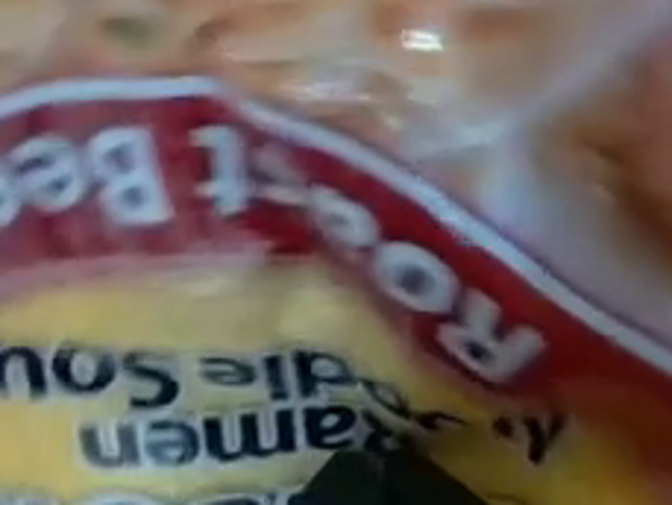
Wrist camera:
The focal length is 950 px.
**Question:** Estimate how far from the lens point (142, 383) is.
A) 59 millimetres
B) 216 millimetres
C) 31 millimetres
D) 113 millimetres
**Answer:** D) 113 millimetres

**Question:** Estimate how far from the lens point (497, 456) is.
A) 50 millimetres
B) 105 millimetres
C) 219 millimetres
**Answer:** B) 105 millimetres

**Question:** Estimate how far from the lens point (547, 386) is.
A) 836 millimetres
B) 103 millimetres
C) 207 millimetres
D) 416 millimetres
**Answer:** B) 103 millimetres

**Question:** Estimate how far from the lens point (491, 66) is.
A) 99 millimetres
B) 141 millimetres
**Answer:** A) 99 millimetres

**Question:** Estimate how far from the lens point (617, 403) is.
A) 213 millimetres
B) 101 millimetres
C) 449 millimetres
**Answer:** B) 101 millimetres

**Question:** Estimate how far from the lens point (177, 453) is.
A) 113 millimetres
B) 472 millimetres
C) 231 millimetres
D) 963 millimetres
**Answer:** A) 113 millimetres

